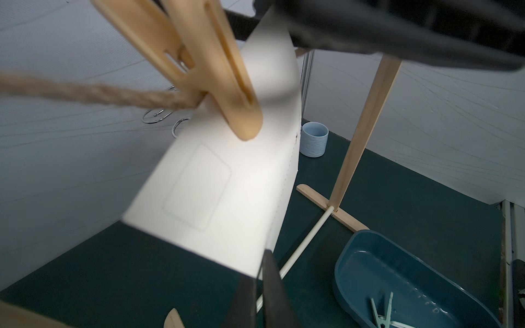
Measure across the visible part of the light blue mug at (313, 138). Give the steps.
Physical size ≈ 12.5 cm
Edges: (311, 157), (316, 122)
Size in pixels = √((316 - 311)² + (157 - 122)²) = 35 px
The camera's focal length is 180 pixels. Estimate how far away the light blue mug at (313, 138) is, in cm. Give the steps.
Distance = focal length · physical size / size in pixels = 180 · 12.5 / 35 = 64.3 cm
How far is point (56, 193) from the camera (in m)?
0.345
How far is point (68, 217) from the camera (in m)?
0.379
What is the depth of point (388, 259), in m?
0.398
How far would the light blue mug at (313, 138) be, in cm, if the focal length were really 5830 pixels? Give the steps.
Distance = focal length · physical size / size in pixels = 5830 · 12.5 / 35 = 2082.1 cm
